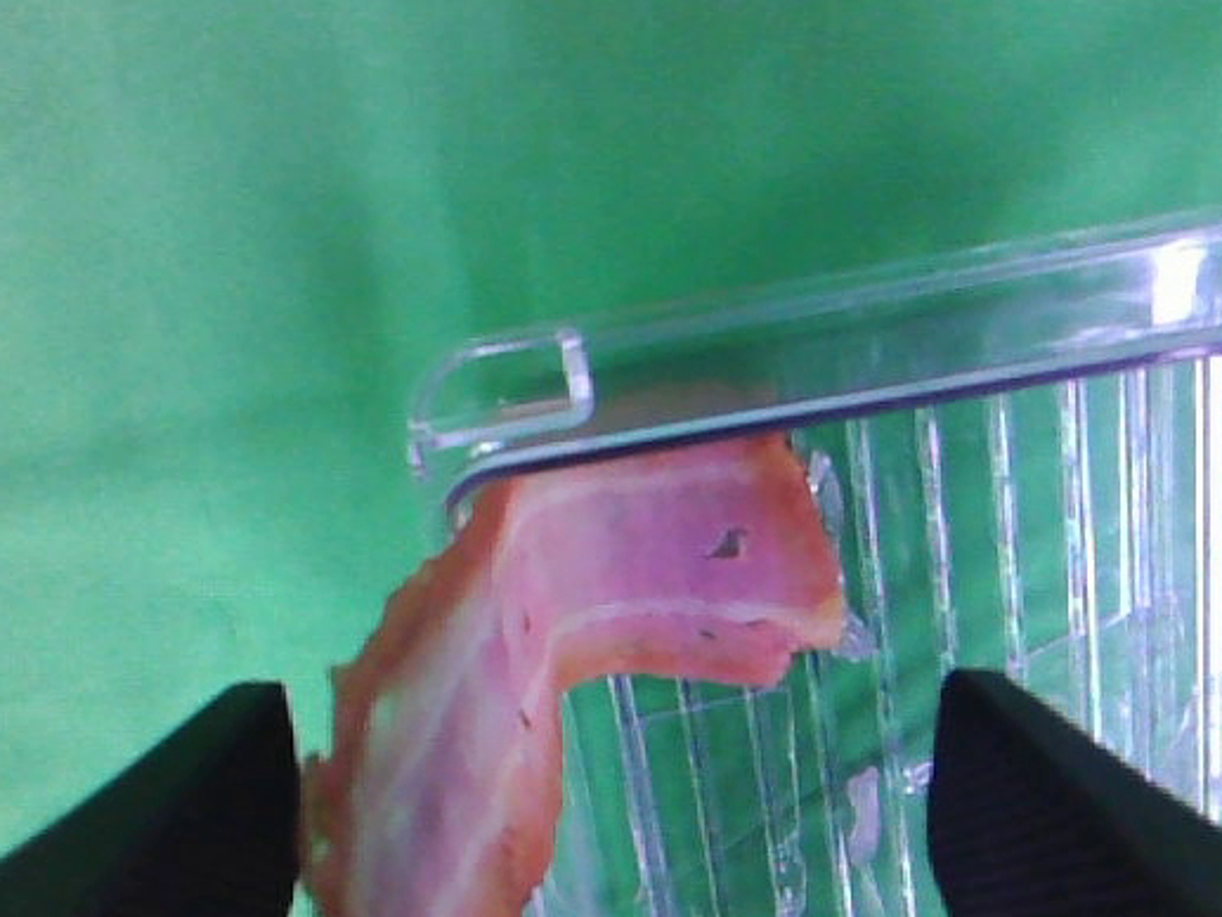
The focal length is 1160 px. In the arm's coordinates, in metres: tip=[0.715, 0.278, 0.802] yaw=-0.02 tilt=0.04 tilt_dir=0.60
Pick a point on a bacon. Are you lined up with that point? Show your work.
Bacon: pixel (679, 561)
Spot straight below the gripper: (590, 515)
Offset right in the picture ≈ 0.014 m
Offset up in the picture ≈ -0.008 m
Picture right, in the arm's axes = (cos(yaw), sin(yaw)) = (cos(-0.02), sin(-0.02)) = (1.000, -0.020)
Picture up, in the arm's axes = (-sin(yaw), cos(yaw)) = (0.020, 1.000)
Move = offset right × picture right + offset up × picture up = 0.014 × (1.000, -0.020) + (-0.008) × (0.020, 1.000) = (0.014, -0.008) m
Goal = tip + move = (0.715, 0.278) + (0.014, -0.008) = (0.729, 0.270) m
Distance to move = √(0.014² + (-0.008)²) = 0.016 m
Lined up (within 0.02 m)? 0.016 < 0.02, so yes
